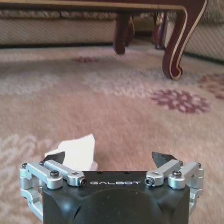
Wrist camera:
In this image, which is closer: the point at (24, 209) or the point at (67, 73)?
The point at (24, 209)
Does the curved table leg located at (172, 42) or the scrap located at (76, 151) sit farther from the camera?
The curved table leg
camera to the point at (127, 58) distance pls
Roughly 134.7 centimeters
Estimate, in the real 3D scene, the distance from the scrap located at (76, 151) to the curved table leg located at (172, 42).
Roughly 74.4 centimeters
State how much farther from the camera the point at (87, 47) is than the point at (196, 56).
Roughly 33.4 centimeters
